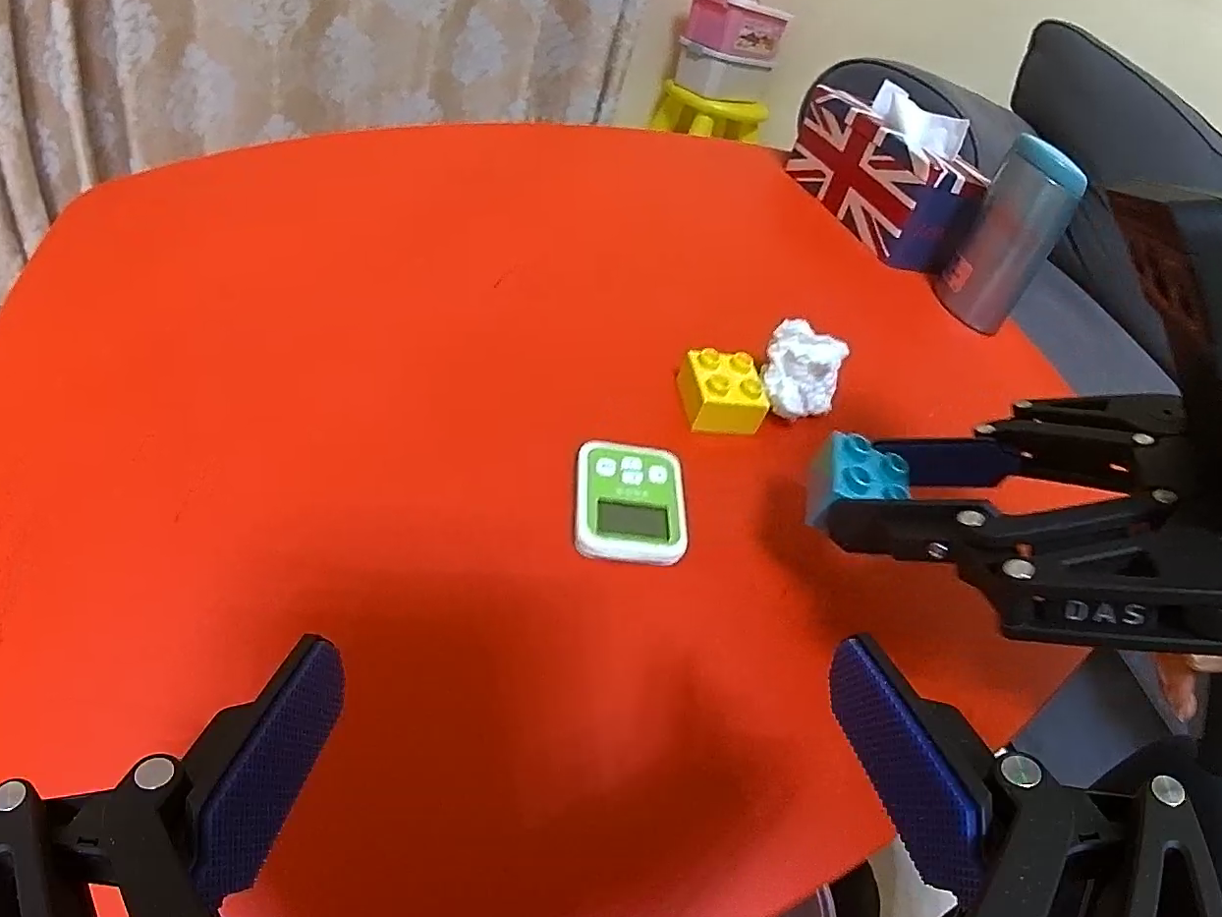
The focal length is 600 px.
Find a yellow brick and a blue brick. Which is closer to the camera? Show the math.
Yellow brick: pixel (719, 386), depth ~ 24.3 cm
Blue brick: pixel (851, 471), depth ~ 18.0 cm
Compare the depths: 18.0 < 24.3
Closer to the camera: blue brick
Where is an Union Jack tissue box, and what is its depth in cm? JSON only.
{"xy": [911, 204], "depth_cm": 37.4}
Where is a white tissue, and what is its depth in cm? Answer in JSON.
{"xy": [802, 369], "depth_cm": 25.6}
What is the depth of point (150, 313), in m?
0.238
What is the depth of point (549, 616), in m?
0.190
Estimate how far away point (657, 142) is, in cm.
47.5
